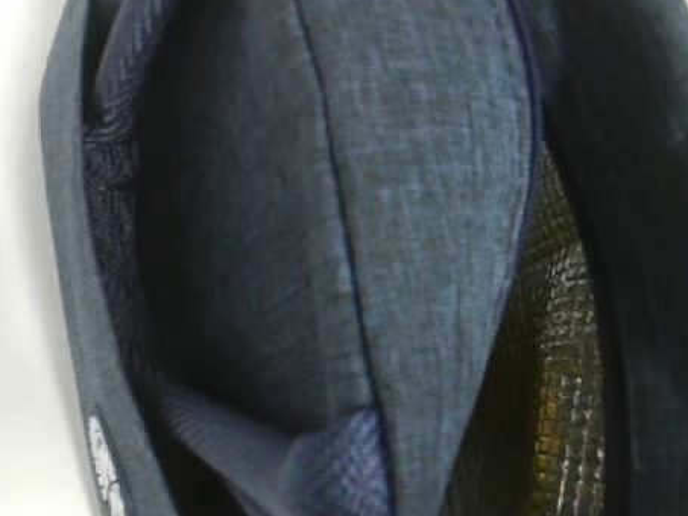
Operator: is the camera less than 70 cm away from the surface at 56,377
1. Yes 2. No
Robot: 1
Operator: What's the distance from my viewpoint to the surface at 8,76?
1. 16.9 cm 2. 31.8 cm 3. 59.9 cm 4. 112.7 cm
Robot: 2
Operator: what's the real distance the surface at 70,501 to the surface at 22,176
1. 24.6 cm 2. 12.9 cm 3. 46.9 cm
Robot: 2
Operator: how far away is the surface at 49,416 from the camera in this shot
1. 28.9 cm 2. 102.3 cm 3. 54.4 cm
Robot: 1
